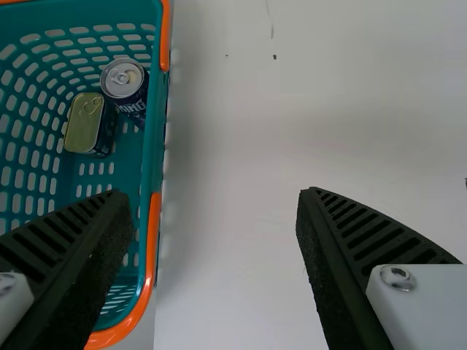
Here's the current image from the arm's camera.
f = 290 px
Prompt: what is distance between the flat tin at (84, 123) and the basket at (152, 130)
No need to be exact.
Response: 25 centimetres

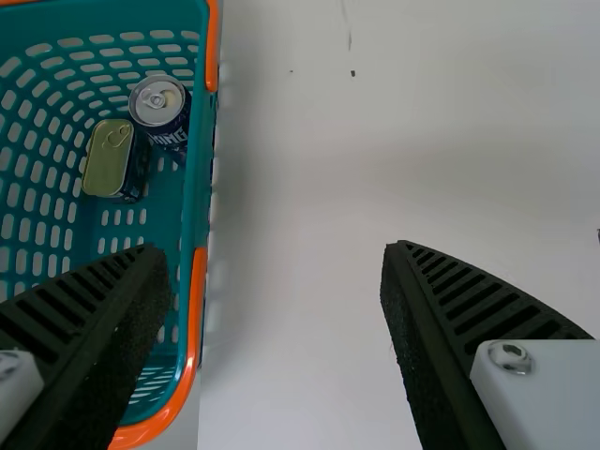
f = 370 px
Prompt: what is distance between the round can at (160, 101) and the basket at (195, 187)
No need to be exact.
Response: 13 centimetres

